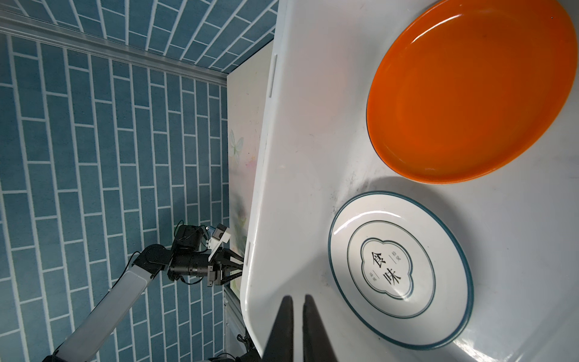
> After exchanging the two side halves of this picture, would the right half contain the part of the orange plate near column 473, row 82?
No
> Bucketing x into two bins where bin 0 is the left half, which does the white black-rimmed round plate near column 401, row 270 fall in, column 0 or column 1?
Column 1
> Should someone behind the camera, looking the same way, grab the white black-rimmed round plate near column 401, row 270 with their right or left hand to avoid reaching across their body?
Right
